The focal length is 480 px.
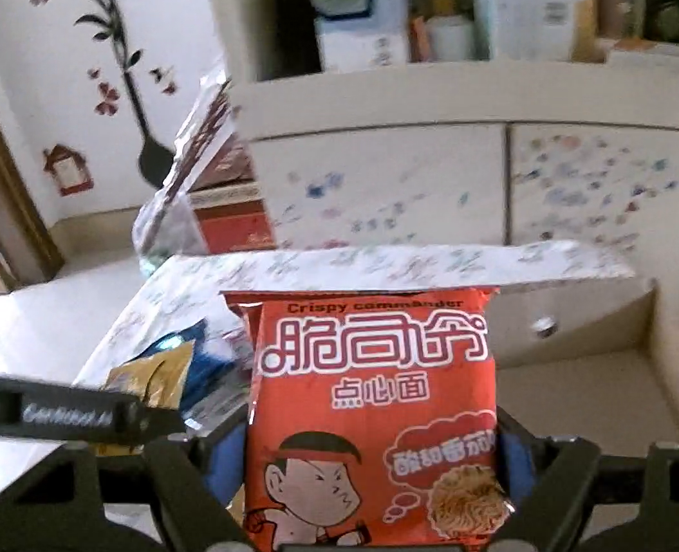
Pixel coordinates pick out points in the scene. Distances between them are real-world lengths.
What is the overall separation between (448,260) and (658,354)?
0.23 meters

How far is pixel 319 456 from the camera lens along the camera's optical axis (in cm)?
10.8

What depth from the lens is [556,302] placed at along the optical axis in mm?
328

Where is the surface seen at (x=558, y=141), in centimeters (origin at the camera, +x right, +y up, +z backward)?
(20.6, 13.1, -41.2)

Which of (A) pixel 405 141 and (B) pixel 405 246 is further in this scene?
(B) pixel 405 246

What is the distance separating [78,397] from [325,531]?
2.91 inches

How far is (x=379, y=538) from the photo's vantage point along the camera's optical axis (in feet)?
0.32

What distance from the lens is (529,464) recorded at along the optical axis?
9.4 cm

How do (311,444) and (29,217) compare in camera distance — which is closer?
(311,444)

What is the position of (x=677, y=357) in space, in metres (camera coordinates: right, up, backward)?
(0.247, -0.057, -0.286)

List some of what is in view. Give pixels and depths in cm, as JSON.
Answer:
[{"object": "orange-red noodle snack packet", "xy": [371, 422], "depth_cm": 11.1}, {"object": "box", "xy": [667, 383], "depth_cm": 30.0}]

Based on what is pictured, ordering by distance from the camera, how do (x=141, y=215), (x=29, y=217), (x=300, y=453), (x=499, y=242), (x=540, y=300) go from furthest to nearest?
(x=29, y=217), (x=141, y=215), (x=499, y=242), (x=540, y=300), (x=300, y=453)

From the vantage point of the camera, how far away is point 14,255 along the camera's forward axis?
48.23 inches

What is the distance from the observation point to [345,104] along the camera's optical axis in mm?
443

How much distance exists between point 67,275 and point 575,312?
4.410 ft

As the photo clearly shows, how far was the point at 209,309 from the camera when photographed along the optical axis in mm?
512

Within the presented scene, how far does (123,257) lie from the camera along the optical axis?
1.24m

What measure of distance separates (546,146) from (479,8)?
5.77 inches
